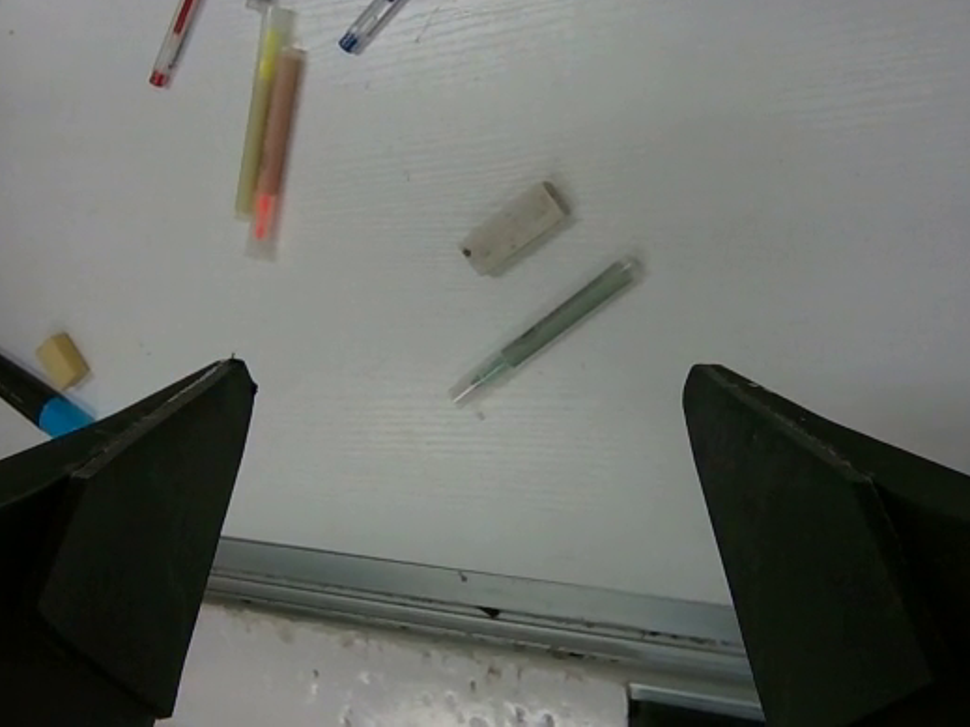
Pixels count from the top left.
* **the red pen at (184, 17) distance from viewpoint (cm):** 41.0
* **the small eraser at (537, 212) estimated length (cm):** 5.5
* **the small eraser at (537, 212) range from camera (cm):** 34.9
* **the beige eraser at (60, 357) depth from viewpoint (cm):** 48.4
